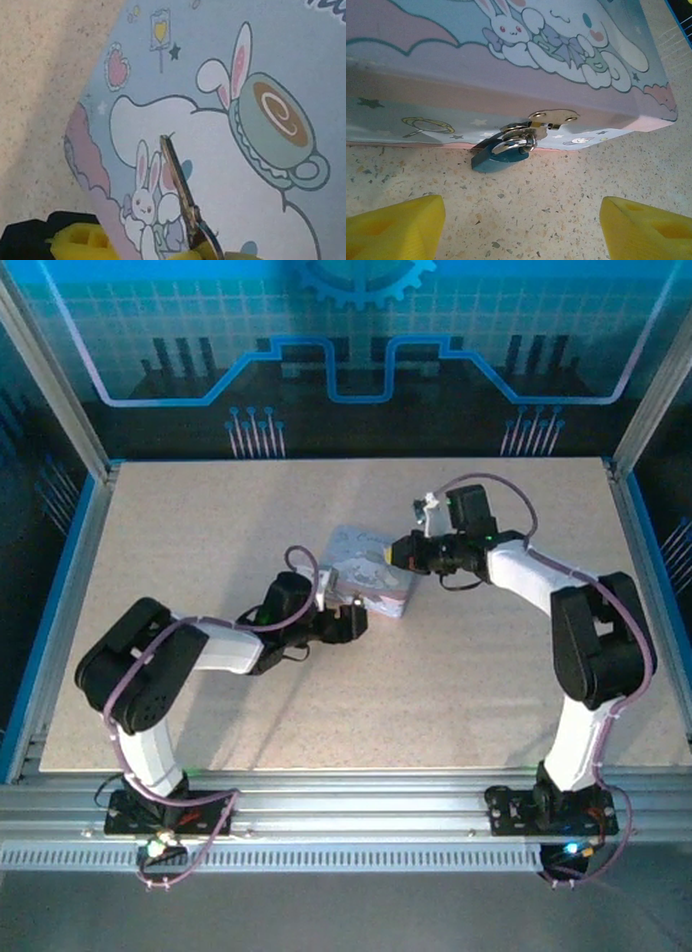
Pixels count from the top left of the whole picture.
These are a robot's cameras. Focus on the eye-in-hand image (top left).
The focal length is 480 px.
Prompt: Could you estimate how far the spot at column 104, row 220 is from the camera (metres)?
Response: Its depth is about 0.185 m.

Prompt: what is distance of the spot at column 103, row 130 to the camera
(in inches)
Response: 7.5 in.

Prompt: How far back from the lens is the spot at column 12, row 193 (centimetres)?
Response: The spot at column 12, row 193 sits about 42.6 cm away.

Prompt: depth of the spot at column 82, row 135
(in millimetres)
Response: Around 202 mm.

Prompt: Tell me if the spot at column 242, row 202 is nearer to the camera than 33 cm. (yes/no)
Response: Yes.

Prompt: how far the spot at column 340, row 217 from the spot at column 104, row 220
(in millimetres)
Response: roughly 99 mm

